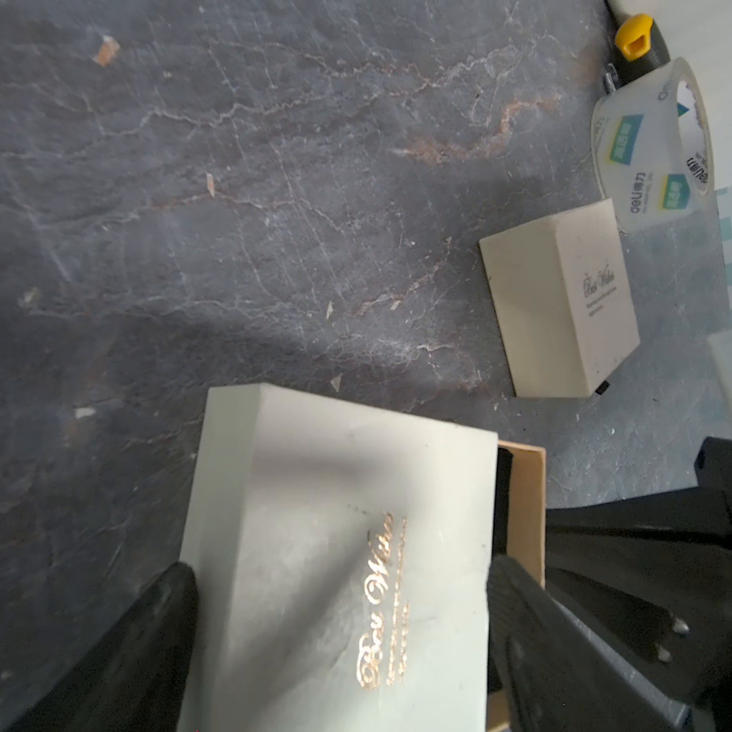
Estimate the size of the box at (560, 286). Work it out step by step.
True size ≈ 7.7 cm
Endpoints: (544, 218), (587, 396)
Size in pixels = √((587 − 544)² + (396 − 218)²) = 183 px
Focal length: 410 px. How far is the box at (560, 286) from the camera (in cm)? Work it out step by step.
Depth = focal length × true size ÷ size in pixels = 410 × 7.7 ÷ 183 = 17.3 cm
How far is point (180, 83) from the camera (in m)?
0.121
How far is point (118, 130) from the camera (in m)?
0.110
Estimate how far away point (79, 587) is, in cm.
9.7
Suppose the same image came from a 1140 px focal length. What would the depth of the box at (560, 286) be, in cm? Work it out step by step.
Depth = focal length × true size ÷ size in pixels = 1140 × 7.7 ÷ 183 = 48.0 cm
